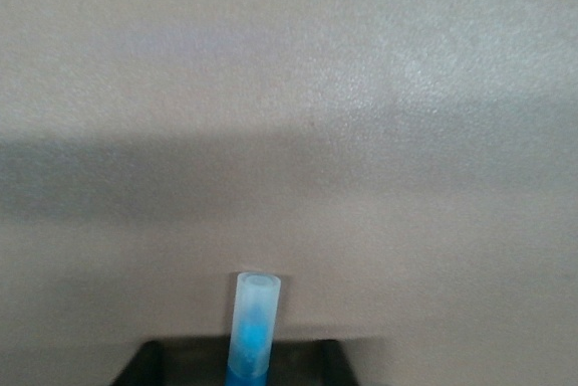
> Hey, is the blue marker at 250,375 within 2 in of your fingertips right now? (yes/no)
yes
